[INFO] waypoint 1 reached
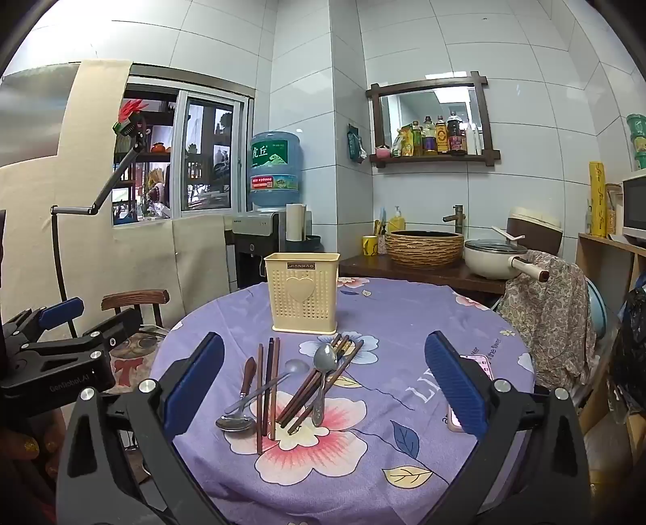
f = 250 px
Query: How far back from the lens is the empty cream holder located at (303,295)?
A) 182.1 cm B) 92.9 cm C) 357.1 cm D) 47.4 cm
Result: D
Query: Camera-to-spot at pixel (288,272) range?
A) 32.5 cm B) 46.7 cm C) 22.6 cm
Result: B
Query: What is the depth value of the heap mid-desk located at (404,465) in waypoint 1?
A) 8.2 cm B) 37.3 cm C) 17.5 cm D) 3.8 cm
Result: C
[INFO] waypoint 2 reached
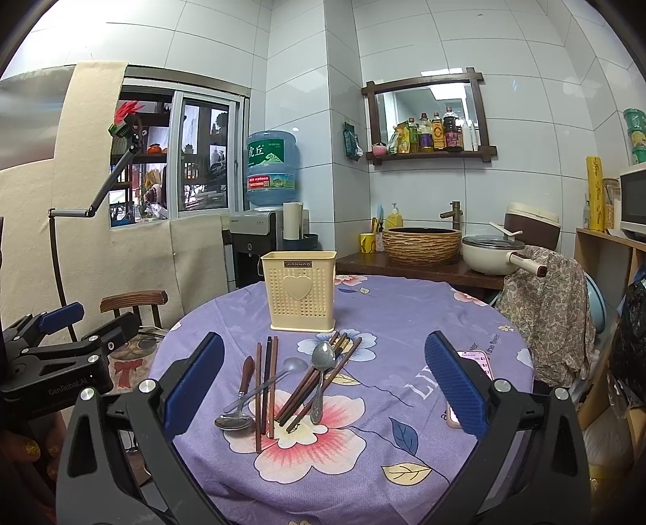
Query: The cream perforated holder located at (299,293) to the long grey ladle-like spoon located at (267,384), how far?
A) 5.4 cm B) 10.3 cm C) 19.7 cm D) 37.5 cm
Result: C
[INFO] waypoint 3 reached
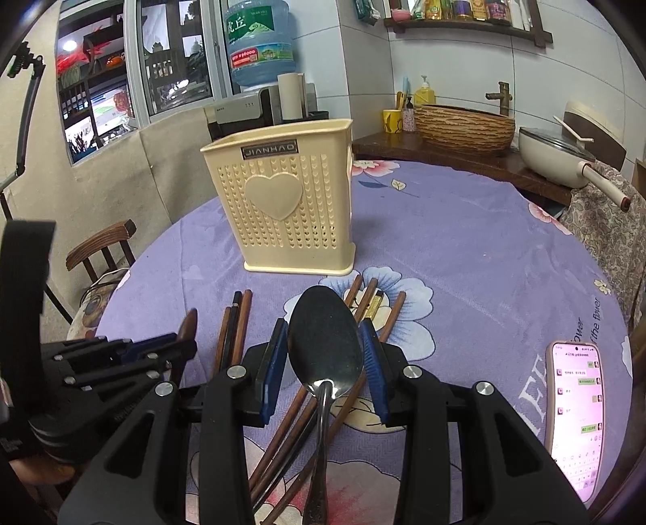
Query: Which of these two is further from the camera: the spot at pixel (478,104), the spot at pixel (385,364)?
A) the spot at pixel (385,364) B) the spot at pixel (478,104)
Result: B
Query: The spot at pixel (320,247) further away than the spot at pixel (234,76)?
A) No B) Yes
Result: A
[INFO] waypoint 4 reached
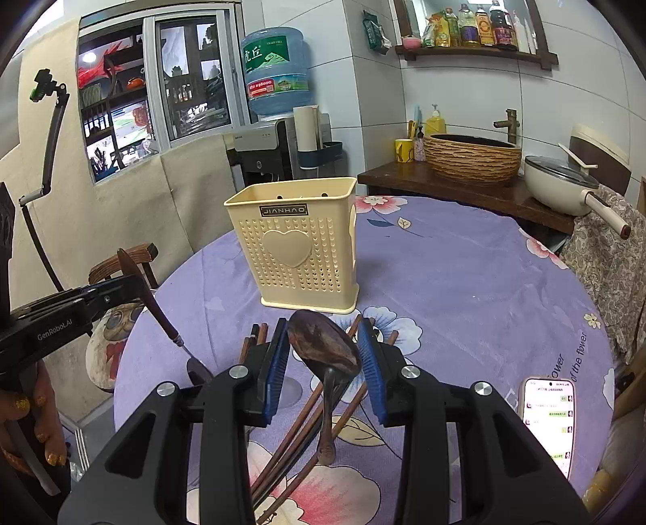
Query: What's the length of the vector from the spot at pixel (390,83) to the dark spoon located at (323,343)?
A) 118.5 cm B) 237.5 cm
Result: A
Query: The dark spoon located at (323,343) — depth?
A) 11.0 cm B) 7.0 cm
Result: A
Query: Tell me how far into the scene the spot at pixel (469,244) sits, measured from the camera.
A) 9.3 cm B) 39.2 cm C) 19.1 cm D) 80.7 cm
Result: B
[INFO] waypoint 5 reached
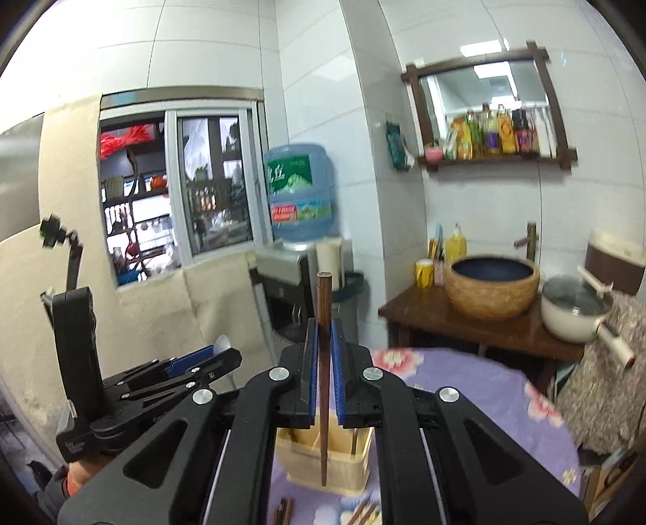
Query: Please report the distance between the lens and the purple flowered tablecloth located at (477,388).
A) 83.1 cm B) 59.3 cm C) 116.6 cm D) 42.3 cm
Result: D
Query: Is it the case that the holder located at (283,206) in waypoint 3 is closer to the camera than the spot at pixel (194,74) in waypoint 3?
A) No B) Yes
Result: B
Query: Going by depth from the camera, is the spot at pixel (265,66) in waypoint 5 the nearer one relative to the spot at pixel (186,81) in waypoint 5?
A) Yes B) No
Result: B
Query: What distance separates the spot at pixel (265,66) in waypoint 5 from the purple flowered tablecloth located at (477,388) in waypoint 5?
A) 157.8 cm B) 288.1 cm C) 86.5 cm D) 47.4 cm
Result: A
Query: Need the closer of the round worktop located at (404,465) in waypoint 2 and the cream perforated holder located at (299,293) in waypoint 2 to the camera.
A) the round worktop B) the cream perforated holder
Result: A
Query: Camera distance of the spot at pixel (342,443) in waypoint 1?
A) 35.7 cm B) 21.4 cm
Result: B
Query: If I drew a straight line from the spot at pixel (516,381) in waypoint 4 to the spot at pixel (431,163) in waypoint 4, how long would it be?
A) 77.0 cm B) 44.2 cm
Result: A
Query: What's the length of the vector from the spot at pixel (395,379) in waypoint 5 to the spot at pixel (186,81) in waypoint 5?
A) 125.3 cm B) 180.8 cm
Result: A
